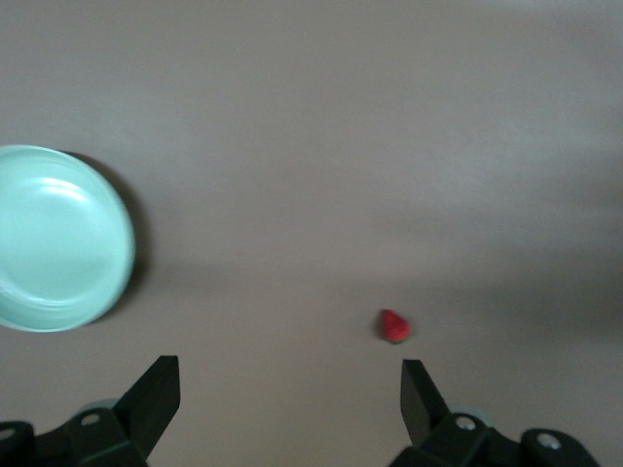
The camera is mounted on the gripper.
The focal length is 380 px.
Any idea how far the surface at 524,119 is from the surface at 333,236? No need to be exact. 25 cm
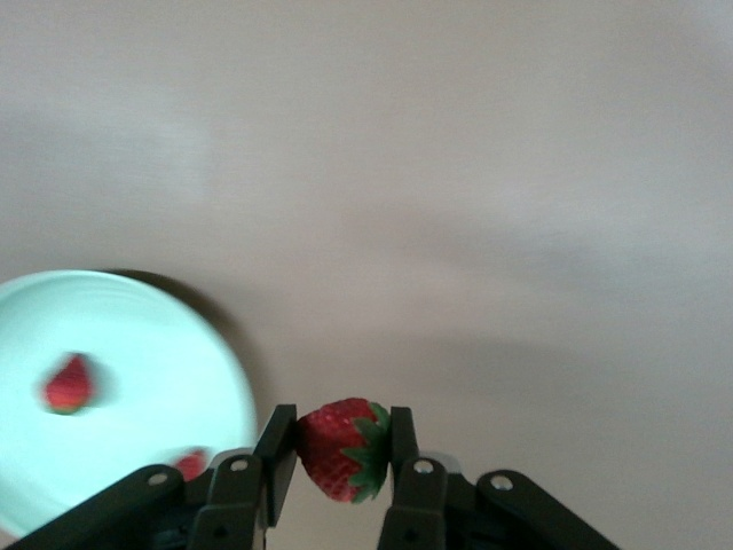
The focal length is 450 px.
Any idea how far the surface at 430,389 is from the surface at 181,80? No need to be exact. 26 cm
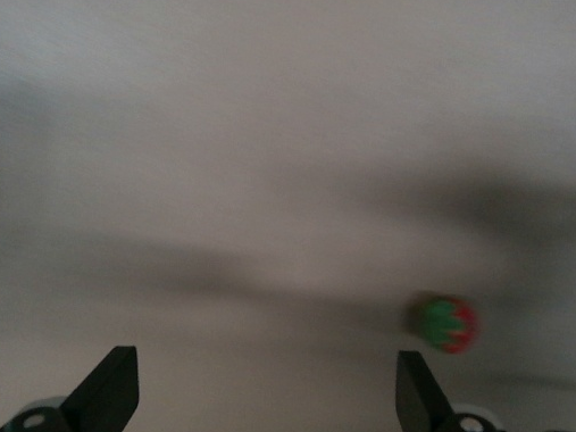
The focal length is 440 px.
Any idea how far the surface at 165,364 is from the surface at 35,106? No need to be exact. 16 cm
